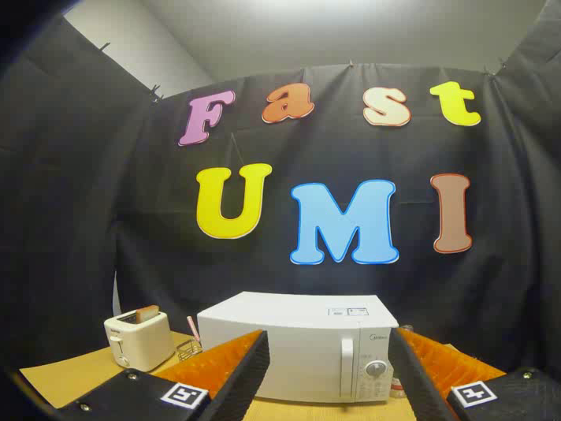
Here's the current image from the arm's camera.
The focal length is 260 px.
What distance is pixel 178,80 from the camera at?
2031 millimeters
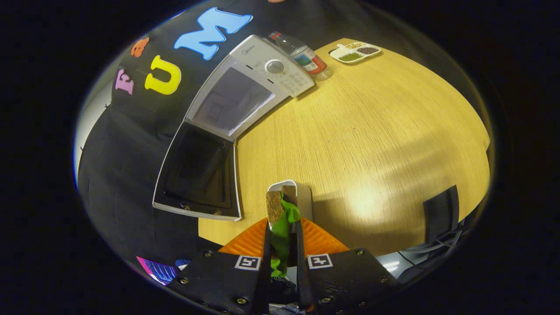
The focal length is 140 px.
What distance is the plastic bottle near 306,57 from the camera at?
252 millimeters
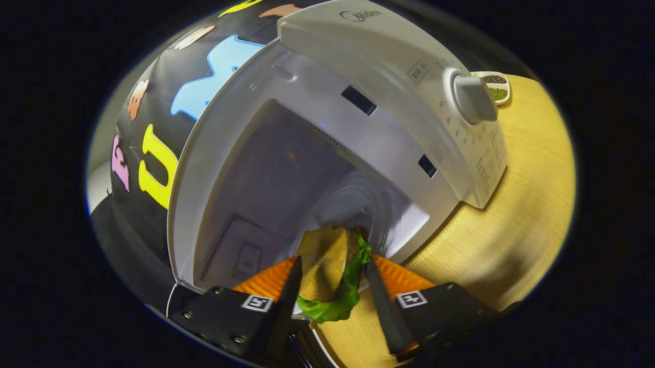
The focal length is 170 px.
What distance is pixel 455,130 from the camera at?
75 millimeters
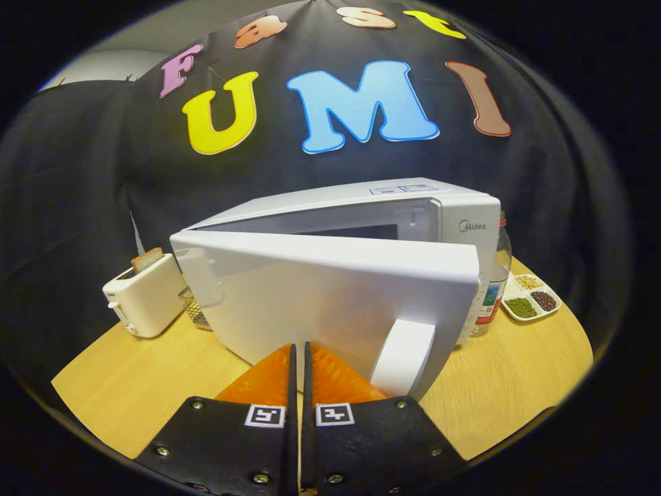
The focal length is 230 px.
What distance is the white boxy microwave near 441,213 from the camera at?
188 millimeters
